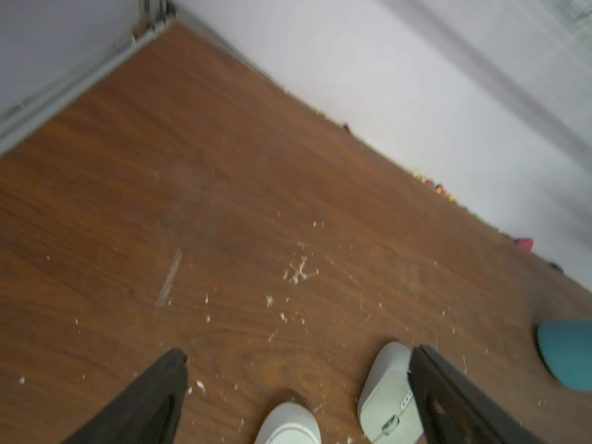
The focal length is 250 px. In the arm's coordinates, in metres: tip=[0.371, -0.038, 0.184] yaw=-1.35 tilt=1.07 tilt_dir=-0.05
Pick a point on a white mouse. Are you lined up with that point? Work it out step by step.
White mouse: at (388, 413)
Where the gripper would land, going straight down: (210, 370)
Gap right in the picture ≈ 0.174 m
Gap up in the picture ≈ -0.035 m
Picture right, in the arm's axes = (cos(yaw), sin(yaw)) = (cos(-1.35), sin(-1.35)) = (0.219, -0.976)
Picture up, in the arm's axes = (-sin(yaw), cos(yaw)) = (0.976, 0.219)
Move = gap right * picture right + gap up * picture up = 0.174 * (0.219, -0.976) + (-0.035) * (0.976, 0.219) = (0.004, -0.177) m
Goal = tip + move = (0.371, -0.038) + (0.004, -0.177) = (0.375, -0.215) m
Length of the move = sqrt(0.004^2 + (-0.177)^2) = 0.177 m
Lined up (within 0.02 m)? 0.177 >= 0.02, so no
